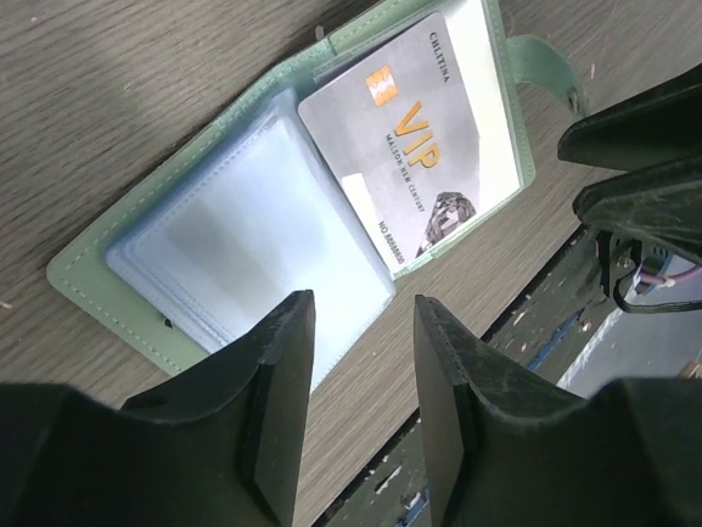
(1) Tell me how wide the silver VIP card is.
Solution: around 52 millimeters
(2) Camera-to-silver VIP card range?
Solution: around 169 millimeters
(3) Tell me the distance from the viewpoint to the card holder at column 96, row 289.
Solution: around 139 millimeters
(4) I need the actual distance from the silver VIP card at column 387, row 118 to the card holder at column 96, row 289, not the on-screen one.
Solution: around 98 millimeters
